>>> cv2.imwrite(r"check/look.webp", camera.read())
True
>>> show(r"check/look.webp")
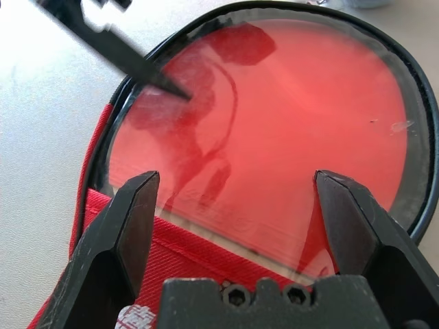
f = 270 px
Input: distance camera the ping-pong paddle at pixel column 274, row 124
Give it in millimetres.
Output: 158 mm
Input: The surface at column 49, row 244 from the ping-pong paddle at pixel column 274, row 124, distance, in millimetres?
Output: 146 mm
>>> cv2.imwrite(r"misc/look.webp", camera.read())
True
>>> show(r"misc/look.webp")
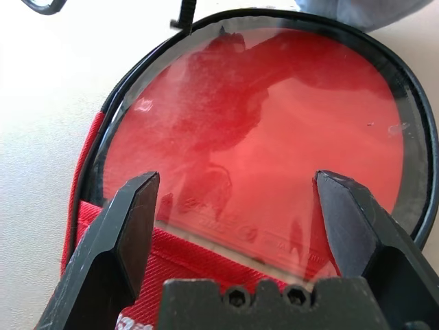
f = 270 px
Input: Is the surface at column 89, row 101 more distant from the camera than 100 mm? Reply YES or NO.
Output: YES
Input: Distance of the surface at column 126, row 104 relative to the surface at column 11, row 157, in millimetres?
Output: 86 mm
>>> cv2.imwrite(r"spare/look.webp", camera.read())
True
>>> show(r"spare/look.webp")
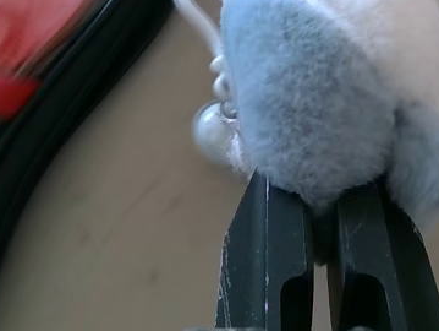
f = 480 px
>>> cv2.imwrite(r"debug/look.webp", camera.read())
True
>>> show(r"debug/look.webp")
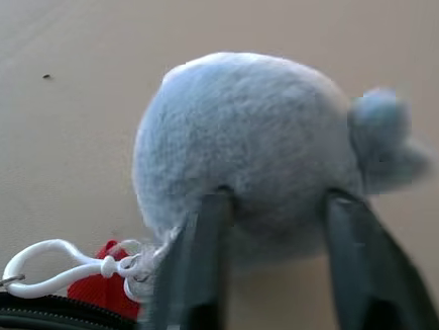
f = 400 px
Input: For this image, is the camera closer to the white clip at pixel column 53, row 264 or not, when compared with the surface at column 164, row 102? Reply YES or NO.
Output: NO
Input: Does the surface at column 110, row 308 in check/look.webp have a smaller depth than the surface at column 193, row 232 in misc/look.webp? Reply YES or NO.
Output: YES
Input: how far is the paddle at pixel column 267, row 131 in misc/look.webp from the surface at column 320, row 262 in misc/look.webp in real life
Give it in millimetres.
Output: 74 mm
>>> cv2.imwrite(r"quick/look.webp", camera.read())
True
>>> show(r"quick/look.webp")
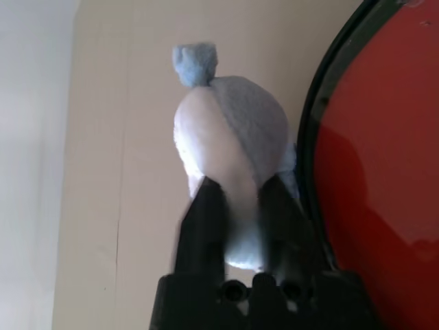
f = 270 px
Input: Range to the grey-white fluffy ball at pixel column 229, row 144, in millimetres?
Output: 110 mm
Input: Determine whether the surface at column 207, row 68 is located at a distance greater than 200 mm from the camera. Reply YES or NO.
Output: NO
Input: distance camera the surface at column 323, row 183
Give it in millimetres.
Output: 145 mm
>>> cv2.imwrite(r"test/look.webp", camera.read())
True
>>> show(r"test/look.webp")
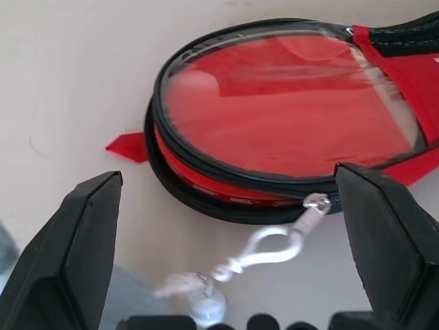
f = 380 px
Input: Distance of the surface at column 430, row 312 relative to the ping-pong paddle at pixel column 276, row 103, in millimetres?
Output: 200 mm
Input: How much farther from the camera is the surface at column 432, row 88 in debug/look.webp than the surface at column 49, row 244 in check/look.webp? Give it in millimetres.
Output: 77 mm
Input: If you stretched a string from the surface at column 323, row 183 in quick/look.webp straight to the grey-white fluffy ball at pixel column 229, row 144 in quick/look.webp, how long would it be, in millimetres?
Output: 65 mm
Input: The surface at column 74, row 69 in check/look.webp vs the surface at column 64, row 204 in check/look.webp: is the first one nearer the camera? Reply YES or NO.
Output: NO
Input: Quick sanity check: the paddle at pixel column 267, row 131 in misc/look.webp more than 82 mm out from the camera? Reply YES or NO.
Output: YES
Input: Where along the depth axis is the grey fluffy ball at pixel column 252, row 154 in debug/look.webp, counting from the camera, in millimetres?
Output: 105 mm
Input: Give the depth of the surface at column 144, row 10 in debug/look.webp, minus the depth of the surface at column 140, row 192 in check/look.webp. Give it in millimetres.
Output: 154 mm
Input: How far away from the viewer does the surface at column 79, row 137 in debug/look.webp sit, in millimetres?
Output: 193 mm
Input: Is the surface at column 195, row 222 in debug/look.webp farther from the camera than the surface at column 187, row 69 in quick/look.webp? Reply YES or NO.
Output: NO
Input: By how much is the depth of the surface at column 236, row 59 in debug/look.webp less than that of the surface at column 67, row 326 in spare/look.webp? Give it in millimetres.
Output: 40 mm
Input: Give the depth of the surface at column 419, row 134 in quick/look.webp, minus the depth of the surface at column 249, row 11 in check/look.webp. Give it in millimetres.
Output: -80 mm
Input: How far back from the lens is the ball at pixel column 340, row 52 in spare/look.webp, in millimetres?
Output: 82 mm
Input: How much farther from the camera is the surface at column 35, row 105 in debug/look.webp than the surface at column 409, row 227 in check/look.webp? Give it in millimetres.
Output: 90 mm
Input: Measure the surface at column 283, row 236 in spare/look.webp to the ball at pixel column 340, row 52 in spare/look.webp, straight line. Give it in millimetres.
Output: 34 mm
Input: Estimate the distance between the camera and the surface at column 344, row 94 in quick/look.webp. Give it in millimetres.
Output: 141 mm
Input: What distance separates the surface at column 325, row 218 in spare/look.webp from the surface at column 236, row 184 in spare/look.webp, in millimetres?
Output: 54 mm
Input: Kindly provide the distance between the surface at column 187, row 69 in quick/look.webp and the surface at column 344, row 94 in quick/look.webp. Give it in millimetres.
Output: 82 mm
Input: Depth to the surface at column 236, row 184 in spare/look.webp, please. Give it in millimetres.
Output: 145 mm
